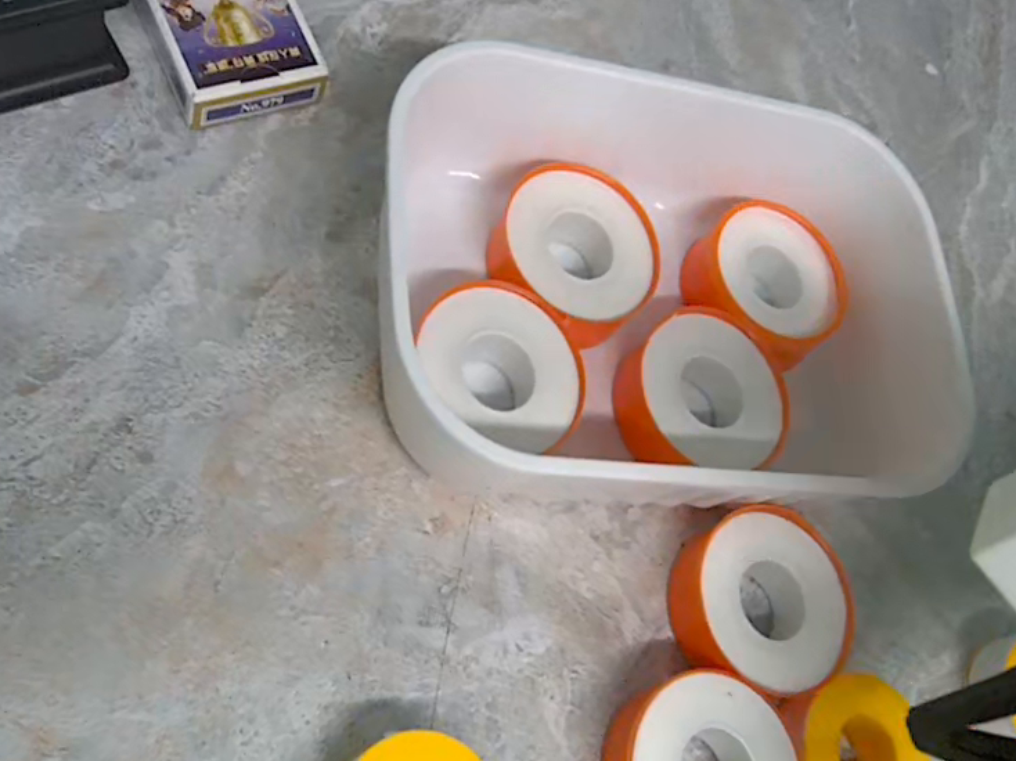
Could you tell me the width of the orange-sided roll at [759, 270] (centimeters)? 7.2
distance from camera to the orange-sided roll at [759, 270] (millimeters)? 435
